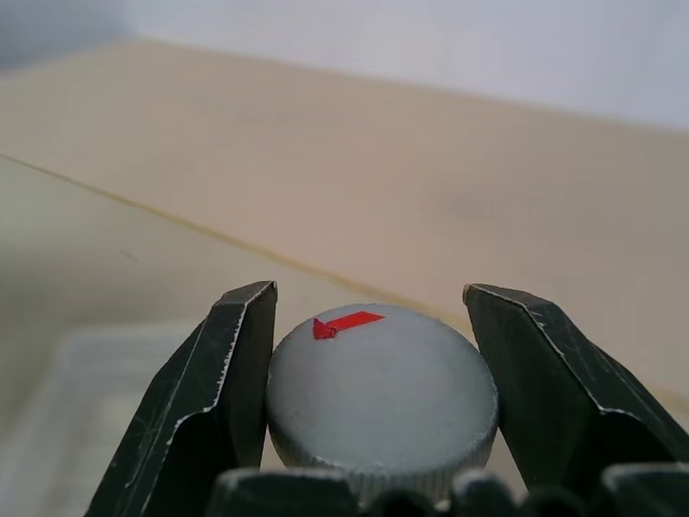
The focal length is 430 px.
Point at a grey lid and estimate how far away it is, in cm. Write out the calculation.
Position in the image: (389, 401)
Endpoints: (266, 402), (496, 402)
Size in pixels = 496 − 266 = 230 px
Actual size ≈ 4.2 cm
Distance from the camera = focal length × actual size / size in pixels = 430 × 4.2 / 230 = 7.9 cm
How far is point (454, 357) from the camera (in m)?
0.084
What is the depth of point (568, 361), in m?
0.064
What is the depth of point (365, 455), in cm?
6.6
